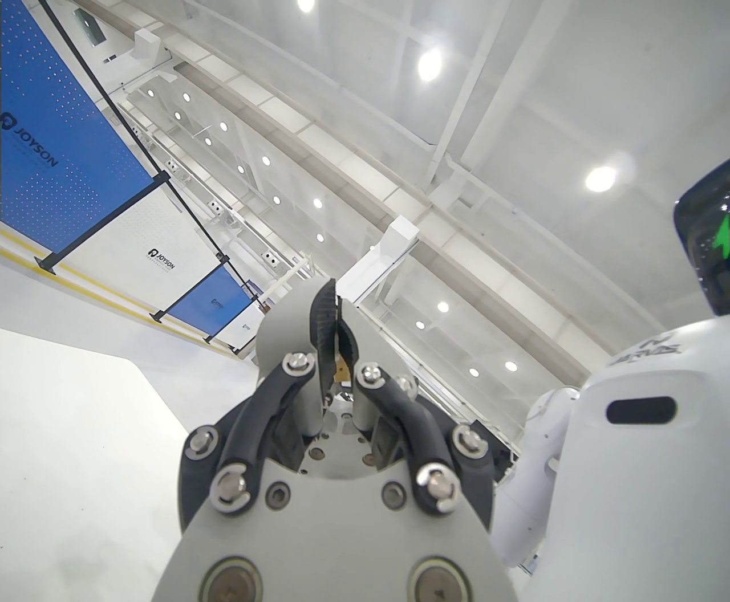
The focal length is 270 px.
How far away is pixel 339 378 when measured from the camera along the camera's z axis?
0.137 metres

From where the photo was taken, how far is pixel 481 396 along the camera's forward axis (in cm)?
693.1

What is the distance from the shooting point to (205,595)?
4.9cm
